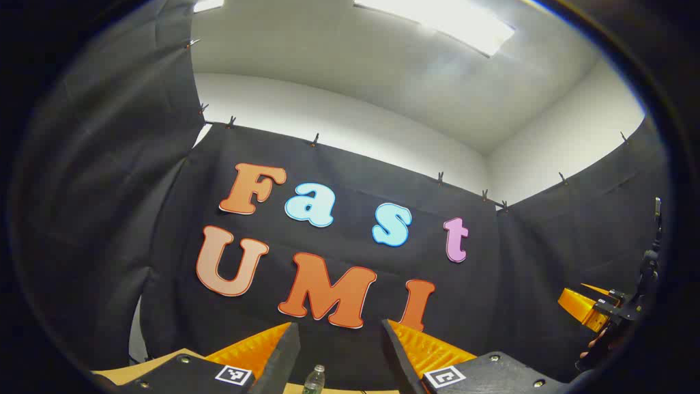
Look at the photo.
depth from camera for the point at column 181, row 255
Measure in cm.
59.7 centimetres
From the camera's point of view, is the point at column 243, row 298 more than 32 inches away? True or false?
false
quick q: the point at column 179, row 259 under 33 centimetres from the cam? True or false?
false
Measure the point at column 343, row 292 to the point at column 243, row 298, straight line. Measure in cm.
34.5 centimetres
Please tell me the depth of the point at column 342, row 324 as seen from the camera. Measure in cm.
59.5 centimetres
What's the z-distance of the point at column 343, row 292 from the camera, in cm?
65.7 centimetres
